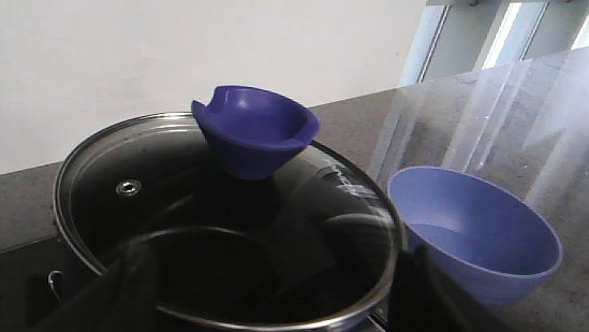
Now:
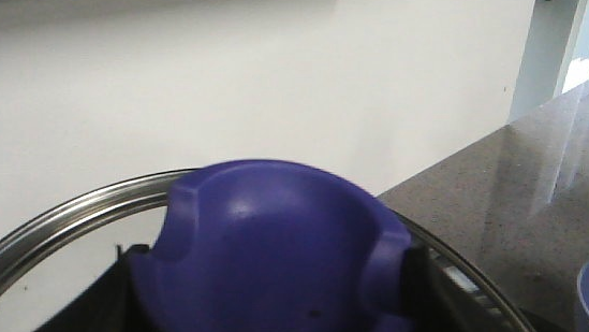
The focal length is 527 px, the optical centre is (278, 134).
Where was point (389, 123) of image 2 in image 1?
[280, 51]
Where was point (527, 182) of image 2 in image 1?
[395, 130]
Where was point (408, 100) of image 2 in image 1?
[300, 34]
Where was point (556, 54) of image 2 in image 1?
[471, 57]
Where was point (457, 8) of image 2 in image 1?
out of view
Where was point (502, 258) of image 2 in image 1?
hidden
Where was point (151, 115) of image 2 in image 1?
out of view
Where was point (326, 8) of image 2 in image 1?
out of view
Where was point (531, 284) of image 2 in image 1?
hidden
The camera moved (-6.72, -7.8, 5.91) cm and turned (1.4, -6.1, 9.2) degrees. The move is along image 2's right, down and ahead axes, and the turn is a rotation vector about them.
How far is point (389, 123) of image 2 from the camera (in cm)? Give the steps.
In image 1: (280, 51)
Lens distortion: small
With the camera's turn undone = (280, 51) rotated by (-1.4, 6.1, -9.2) degrees = (324, 60)
Shift in x = 324 − 389 = -65 px
Pixels from centre = 324 − 278 = 46 px
Depth = (focal length × move right − pixels from centre × move ahead) / shift = (527 × (-6.72) − 46 × 5.91) / (-65) = (-3541.44 − 271.86) / (-65) = -3813.3 / (-65) = 58.7 cm
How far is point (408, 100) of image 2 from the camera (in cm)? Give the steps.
In image 1: (300, 34)
Lens distortion: small
With the camera's turn undone = (300, 34) rotated by (-1.4, 6.1, -9.2) degrees = (341, 40)
Shift in x = 341 − 408 = -67 px
Pixels from centre = 341 − 278 = 63 px
Depth = (focal length × move right − pixels from centre × move ahead) / shift = (527 × (-6.72) − 63 × 5.91) / (-67) = (-3541.44 − 372.33) / (-67) = -3913.77 / (-67) = 58.4 cm
